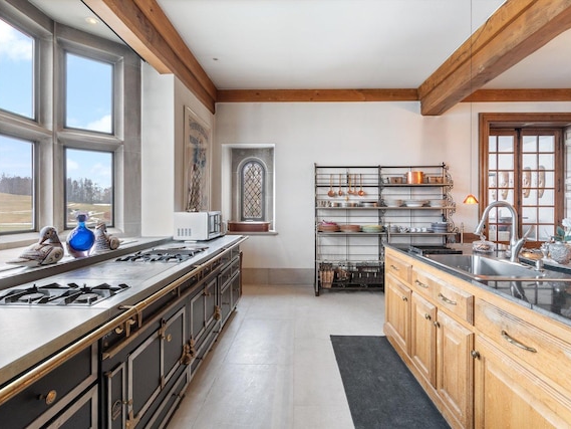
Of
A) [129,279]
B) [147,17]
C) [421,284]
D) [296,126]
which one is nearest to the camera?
[129,279]

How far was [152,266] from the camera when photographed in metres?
1.89

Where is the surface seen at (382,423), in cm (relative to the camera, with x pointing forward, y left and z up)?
(168, -56, -121)

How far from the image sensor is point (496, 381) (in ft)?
3.92

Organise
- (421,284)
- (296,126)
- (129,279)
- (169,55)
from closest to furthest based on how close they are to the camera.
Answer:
(129,279) < (421,284) < (169,55) < (296,126)

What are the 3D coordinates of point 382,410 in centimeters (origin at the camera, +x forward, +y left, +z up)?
(178, -60, -120)

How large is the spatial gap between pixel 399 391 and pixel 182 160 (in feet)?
9.82

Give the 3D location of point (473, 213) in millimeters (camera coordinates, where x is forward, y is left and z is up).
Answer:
(4470, -2921, 17)

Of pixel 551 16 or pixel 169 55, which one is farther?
pixel 169 55

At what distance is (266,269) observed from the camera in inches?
182

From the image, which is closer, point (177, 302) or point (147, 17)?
point (177, 302)

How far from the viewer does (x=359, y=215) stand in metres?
4.56

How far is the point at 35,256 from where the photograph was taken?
1.63m

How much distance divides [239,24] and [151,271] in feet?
8.24

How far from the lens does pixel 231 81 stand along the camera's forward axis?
169 inches

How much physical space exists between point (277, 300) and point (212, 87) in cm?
320

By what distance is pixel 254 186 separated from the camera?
16.1ft

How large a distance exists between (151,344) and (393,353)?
6.42 feet

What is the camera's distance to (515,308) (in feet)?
3.64

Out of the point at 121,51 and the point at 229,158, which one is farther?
the point at 229,158

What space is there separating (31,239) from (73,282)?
1.16 m

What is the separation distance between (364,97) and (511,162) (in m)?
2.54

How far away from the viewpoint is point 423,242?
455 centimetres
